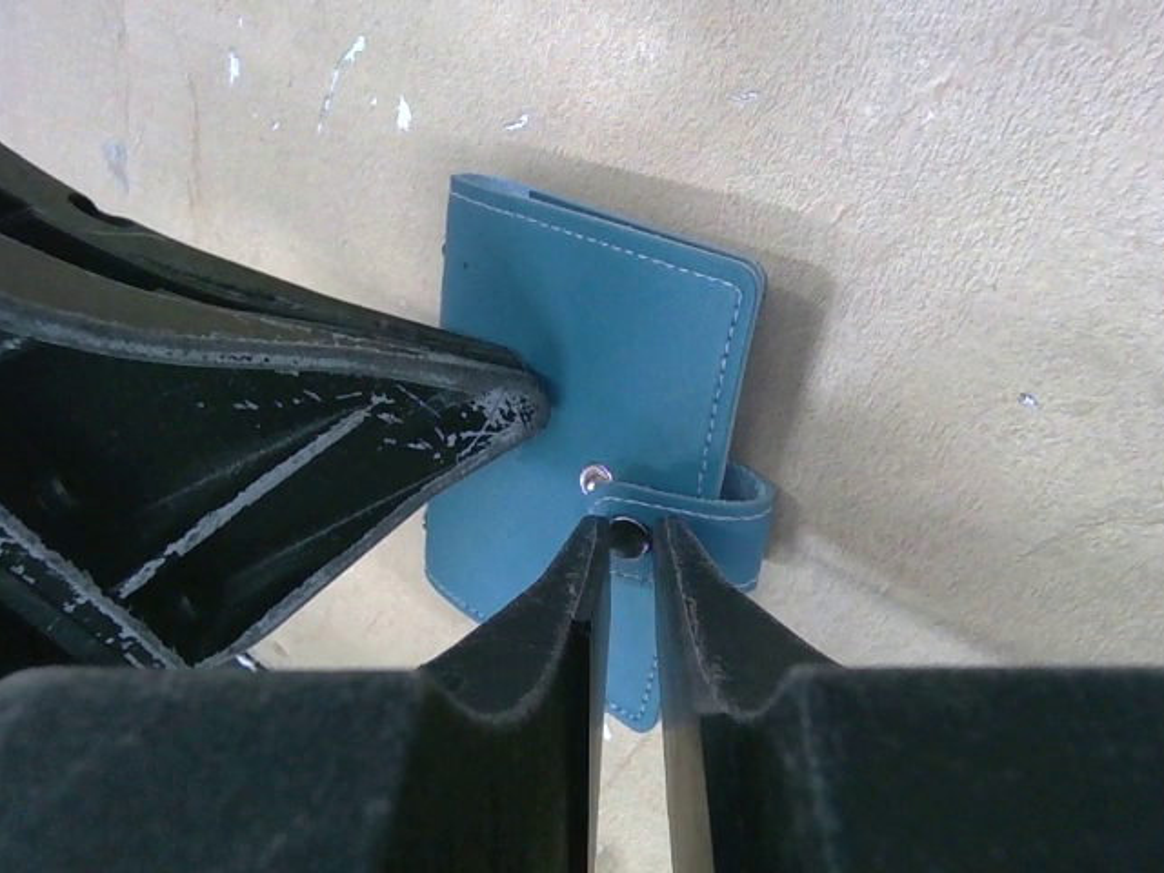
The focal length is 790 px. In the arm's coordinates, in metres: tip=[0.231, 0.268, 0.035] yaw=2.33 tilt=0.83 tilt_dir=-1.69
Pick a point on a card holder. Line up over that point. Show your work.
Card holder: at (617, 348)
Where the gripper would land: (637, 526)
Error right in the image ≈ -0.009 m
Error up in the image ≈ 0.033 m
Image right, in the arm's axes = (cos(yaw), sin(yaw)) = (cos(2.33), sin(2.33)) = (-0.688, 0.725)
Image up, in the arm's axes = (-sin(yaw), cos(yaw)) = (-0.725, -0.688)
Move = error right × image right + error up × image up = -0.009 × (-0.688, 0.725) + 0.033 × (-0.725, -0.688) = (-0.018, -0.029) m
New position = tip + move = (0.231, 0.268) + (-0.018, -0.029) = (0.213, 0.239) m
Distance to move = √((-0.018)² + (-0.029)²) = 0.034 m
Lined up before moving (within 0.02 m)? 0.034 ≥ 0.02, so no
